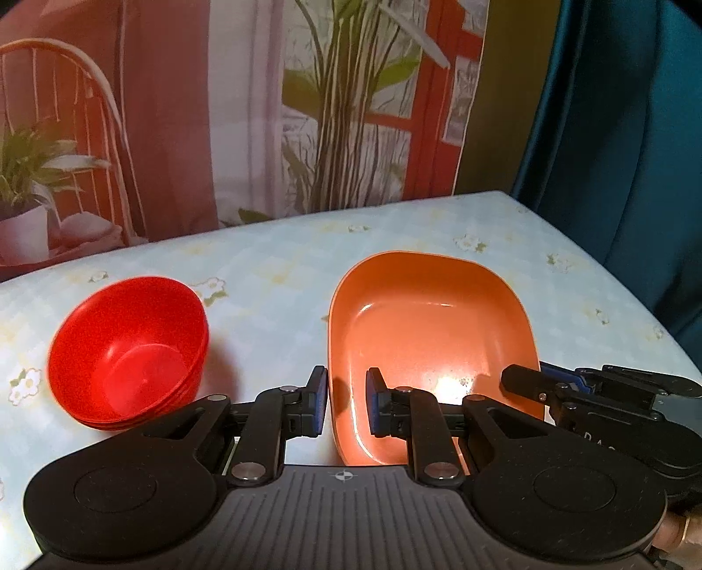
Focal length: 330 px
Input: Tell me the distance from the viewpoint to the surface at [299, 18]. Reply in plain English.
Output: The estimated depth of the surface at [299, 18] from the camera is 273 millimeters.
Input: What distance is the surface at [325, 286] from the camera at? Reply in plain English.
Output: From the viewpoint of this photo, the surface at [325, 286] is 294 millimeters away.
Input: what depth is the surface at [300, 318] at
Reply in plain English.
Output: The distance from the camera to the surface at [300, 318] is 261 millimeters.
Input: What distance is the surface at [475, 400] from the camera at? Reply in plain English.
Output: From where the picture was taken, the surface at [475, 400] is about 90 millimeters away.
